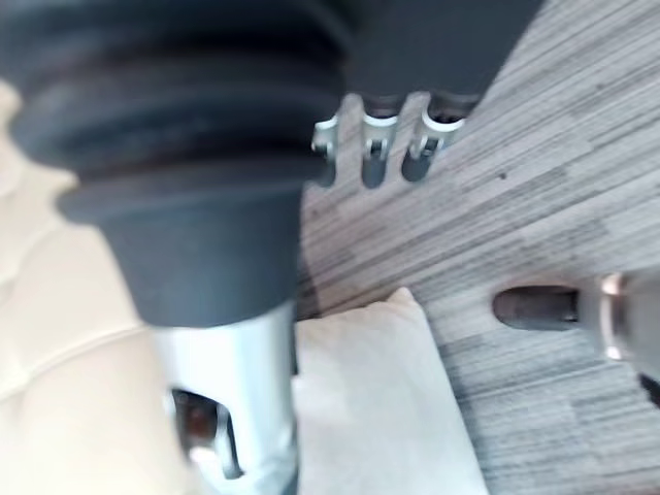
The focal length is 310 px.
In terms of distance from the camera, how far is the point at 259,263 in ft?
0.22

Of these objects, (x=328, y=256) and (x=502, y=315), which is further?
(x=328, y=256)

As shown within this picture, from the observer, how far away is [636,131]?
17.53 inches

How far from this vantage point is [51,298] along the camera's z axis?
469mm

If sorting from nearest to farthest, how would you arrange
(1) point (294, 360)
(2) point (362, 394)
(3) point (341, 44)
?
(3) point (341, 44) → (1) point (294, 360) → (2) point (362, 394)

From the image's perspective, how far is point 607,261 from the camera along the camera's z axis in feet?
1.45

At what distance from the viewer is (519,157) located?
0.52 m

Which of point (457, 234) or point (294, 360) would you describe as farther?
point (457, 234)

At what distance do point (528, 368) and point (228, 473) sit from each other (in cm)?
52.4

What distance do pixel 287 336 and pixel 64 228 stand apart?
57.0 cm

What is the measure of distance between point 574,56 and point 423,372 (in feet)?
1.86

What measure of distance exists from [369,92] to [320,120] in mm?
26

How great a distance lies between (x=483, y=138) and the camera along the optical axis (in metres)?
0.55

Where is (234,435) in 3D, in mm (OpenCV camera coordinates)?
(-23, 46, 81)

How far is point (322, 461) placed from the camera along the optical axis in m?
0.31

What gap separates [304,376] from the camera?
1.098 ft

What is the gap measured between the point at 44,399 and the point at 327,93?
23.12 inches

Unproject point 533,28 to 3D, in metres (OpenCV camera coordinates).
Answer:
(0.373, -0.406, 0.539)

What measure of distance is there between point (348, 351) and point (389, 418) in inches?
3.59

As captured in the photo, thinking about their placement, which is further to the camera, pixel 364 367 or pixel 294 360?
pixel 364 367

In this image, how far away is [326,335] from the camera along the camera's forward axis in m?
0.38

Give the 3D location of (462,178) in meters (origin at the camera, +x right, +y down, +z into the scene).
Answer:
(0.252, -0.143, 0.556)

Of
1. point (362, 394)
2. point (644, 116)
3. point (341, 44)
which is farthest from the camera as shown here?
point (644, 116)
